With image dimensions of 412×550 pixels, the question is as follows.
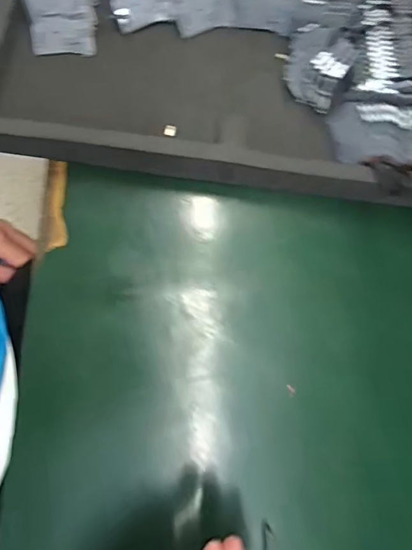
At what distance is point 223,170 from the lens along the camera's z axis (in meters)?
0.33

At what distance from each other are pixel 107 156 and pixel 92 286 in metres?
0.10

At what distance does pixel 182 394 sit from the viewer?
1.064ft

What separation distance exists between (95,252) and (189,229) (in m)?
0.08

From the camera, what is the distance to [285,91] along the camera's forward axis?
35.5 cm

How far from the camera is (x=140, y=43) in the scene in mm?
355

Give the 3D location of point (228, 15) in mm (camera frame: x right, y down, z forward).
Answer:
(19, -231, 355)

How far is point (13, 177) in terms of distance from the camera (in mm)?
1021

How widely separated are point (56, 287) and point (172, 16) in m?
0.25

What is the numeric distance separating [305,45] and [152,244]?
0.686 feet

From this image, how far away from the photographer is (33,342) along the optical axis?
0.32 metres

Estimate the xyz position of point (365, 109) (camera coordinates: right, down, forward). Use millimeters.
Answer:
(122, -128, 323)

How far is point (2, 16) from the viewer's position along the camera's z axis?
1.036 feet

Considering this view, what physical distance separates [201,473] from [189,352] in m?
0.08

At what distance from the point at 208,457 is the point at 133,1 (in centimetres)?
36.9

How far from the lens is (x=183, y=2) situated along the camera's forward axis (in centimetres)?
34.6

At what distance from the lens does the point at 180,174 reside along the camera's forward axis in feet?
1.10

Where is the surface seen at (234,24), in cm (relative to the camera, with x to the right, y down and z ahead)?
(2.5, -22.4, 36.0)

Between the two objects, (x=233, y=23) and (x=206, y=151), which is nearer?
(x=206, y=151)

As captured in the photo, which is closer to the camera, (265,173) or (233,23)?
(265,173)
